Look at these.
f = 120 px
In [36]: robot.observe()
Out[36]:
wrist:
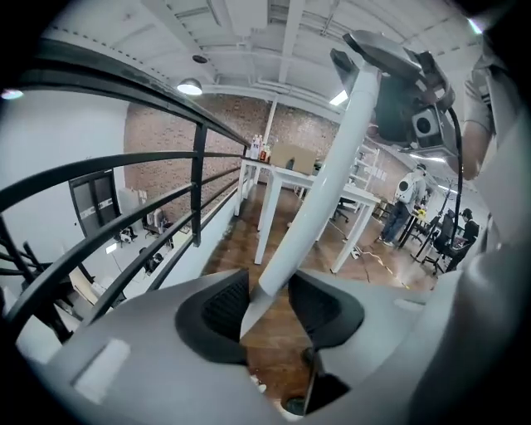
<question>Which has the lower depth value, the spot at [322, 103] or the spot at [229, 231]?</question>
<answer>Should be the spot at [229, 231].</answer>
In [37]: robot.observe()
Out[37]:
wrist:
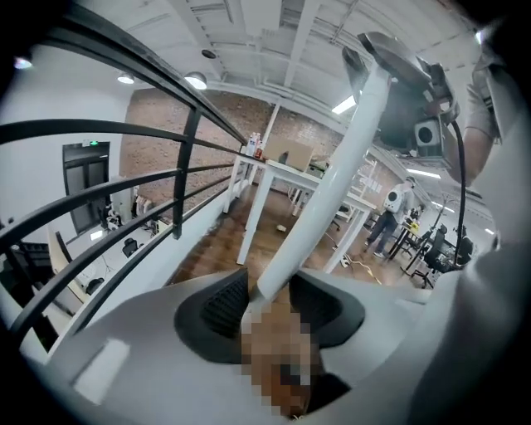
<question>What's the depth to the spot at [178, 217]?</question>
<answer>Maybe 0.70 meters.</answer>
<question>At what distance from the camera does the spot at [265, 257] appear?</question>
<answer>Close to 1.07 meters.</answer>
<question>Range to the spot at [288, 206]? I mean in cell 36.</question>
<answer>Roughly 2.42 meters.</answer>
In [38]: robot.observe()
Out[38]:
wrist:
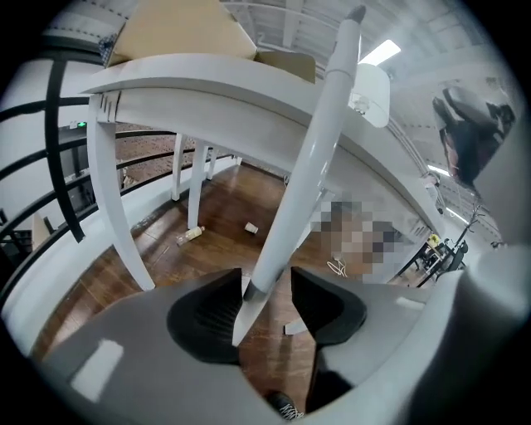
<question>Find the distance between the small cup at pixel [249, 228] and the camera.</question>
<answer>1.06 meters or so.</answer>
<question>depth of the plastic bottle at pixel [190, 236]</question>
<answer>Close to 0.75 meters.</answer>
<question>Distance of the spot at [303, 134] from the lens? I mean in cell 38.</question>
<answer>Roughly 0.10 meters from the viewpoint.</answer>
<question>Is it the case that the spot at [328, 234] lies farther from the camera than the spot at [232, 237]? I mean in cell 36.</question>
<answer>Yes.</answer>
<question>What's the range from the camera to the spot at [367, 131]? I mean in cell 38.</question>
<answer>Looks like 0.07 meters.</answer>
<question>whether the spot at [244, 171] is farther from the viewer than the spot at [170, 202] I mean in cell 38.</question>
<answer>Yes.</answer>
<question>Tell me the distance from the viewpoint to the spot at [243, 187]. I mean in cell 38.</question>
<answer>Close to 1.83 meters.</answer>
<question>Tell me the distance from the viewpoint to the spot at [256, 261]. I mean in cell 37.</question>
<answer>The camera is 0.98 meters from the spot at [256, 261].</answer>
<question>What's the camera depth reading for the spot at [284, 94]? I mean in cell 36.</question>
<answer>Maybe 2.70 meters.</answer>
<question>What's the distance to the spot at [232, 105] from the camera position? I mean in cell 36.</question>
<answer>Looks like 2.86 meters.</answer>
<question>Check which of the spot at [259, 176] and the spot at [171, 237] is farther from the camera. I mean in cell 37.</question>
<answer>It would be the spot at [259, 176].</answer>
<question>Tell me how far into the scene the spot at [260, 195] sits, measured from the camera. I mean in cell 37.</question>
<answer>Approximately 0.70 meters.</answer>
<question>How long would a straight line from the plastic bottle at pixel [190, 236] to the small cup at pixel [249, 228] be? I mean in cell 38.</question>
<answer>The distance is about 0.48 meters.</answer>
